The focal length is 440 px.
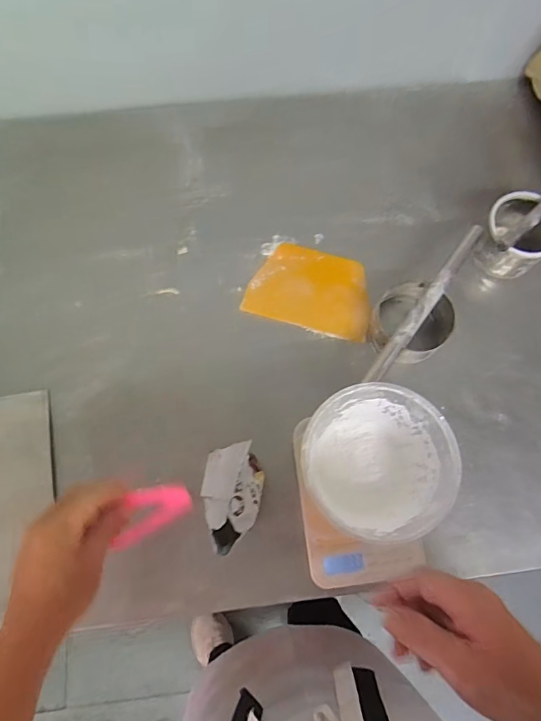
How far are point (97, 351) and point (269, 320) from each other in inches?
10.50

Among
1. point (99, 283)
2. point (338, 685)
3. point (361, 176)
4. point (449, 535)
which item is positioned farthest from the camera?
point (361, 176)

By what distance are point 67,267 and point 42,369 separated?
17.2 cm

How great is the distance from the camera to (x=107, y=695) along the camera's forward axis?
125.8cm

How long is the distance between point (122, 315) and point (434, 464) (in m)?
0.493

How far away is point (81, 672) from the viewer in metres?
1.272

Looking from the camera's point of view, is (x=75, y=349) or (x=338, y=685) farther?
(x=75, y=349)

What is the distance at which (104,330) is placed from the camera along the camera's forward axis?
2.241 ft

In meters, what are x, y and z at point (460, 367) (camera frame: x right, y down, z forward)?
(0.293, 0.011, 0.684)

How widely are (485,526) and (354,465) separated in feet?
0.759

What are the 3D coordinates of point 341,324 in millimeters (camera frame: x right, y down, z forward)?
(109, -55, 687)

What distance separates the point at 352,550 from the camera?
57.5 centimetres

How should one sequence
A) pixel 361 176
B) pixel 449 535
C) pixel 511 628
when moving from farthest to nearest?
pixel 361 176 → pixel 449 535 → pixel 511 628

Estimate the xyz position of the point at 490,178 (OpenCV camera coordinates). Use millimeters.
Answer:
(394, -327, 797)

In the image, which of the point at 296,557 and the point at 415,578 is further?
the point at 296,557

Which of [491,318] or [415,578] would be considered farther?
[491,318]

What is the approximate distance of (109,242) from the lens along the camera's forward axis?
73.3cm

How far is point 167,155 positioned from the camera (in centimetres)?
78.9

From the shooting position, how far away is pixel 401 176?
0.795m

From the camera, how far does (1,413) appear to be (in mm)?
631

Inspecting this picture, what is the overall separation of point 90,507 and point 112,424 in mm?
261

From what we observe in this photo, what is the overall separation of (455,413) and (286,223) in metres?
0.404

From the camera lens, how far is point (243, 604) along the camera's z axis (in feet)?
1.919
